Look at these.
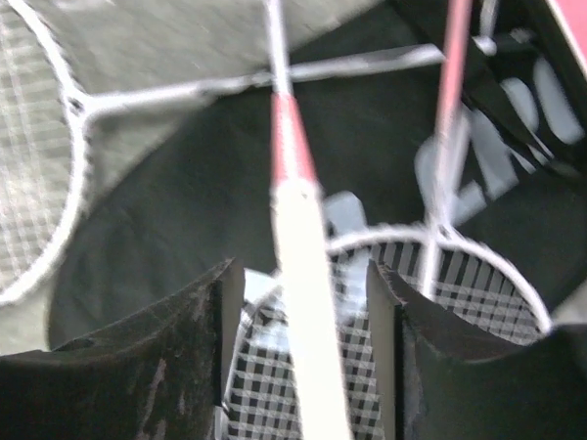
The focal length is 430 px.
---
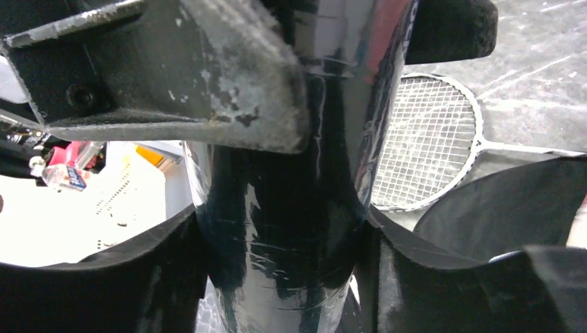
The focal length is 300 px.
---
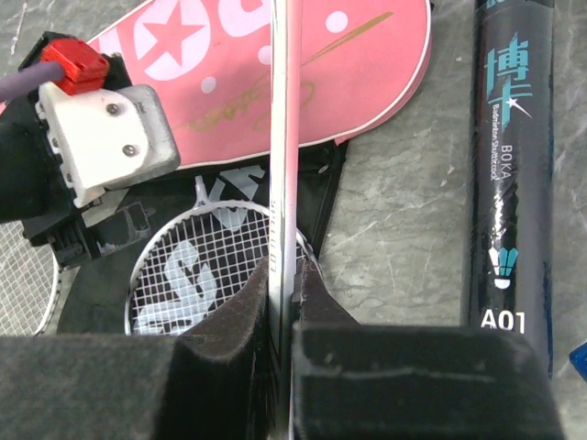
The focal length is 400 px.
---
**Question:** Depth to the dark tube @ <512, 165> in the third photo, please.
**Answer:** 29.8cm.

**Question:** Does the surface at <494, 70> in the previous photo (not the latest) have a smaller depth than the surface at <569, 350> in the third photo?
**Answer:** No.

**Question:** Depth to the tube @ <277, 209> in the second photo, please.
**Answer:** 7.8cm.

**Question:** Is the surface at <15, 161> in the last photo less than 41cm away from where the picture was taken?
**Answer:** Yes.

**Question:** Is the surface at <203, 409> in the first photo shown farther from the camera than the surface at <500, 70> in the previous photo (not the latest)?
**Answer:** No.

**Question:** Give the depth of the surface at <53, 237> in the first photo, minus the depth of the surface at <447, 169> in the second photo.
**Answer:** -11.9cm.

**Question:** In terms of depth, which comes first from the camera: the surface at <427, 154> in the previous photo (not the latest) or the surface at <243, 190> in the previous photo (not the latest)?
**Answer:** The surface at <243, 190> in the previous photo (not the latest).

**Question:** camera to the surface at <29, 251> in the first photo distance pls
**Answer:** 24.8cm.

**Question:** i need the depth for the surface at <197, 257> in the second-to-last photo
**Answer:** 8.0cm.

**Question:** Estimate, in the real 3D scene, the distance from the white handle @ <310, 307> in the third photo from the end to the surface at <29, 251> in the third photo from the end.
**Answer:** 16.3cm.

